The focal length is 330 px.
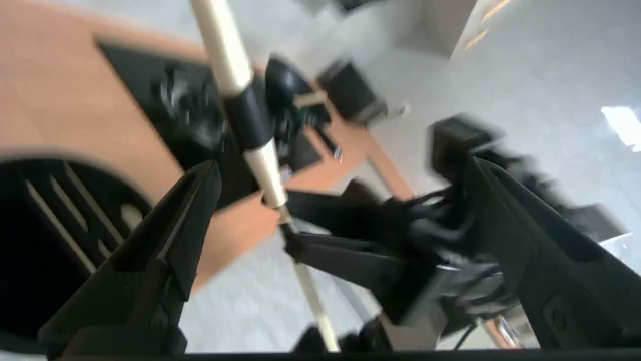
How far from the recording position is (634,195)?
1507mm

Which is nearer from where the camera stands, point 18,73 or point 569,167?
point 18,73

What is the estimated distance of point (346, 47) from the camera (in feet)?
4.968

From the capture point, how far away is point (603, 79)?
152.9 cm

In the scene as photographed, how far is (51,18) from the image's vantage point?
559 millimetres

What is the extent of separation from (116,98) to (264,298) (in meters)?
1.263

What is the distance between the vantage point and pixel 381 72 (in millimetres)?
1894

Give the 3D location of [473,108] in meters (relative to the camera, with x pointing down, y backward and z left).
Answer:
(-0.405, -1.758, -0.826)

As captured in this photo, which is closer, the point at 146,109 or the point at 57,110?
the point at 57,110

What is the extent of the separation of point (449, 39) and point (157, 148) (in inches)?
56.27

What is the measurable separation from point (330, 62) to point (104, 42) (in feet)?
3.647

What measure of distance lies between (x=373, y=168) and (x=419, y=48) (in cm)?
71.8

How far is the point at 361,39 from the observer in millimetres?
1529

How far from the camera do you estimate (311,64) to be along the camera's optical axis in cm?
147.4

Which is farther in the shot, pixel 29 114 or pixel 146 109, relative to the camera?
pixel 146 109

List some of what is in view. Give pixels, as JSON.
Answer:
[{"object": "band", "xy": [250, 114]}]

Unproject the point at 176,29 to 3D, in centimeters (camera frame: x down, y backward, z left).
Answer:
(-35.4, -74.4, 33.1)

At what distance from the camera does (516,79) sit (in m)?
1.660
